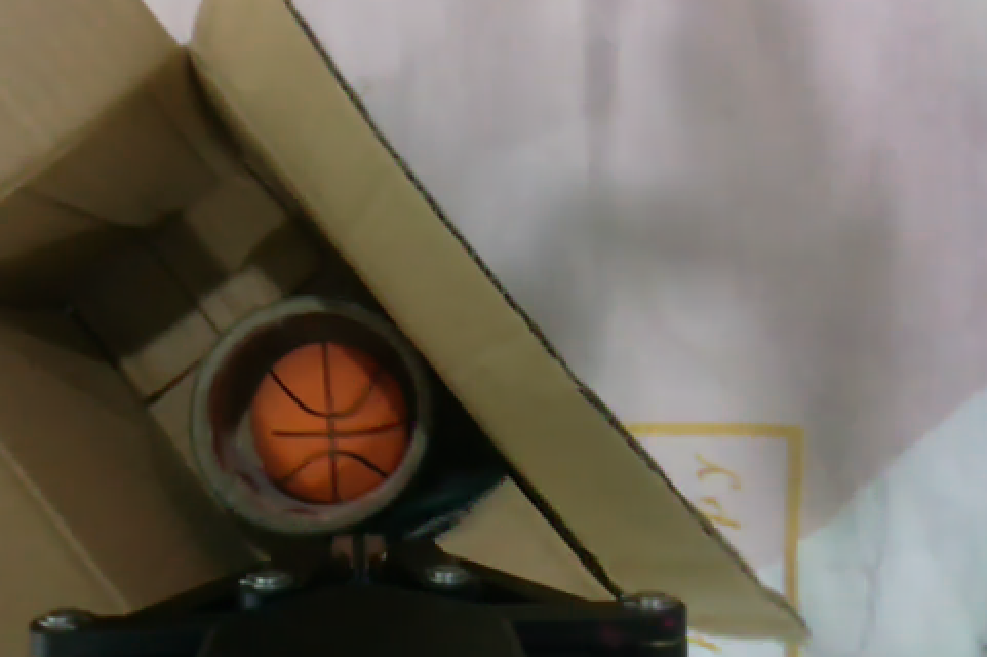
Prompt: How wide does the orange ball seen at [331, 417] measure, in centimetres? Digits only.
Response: 5.5

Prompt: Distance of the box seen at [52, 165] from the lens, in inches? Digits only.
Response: 10.0

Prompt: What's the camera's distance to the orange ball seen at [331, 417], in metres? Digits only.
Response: 0.325

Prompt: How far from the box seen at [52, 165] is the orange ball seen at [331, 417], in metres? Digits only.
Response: 0.129

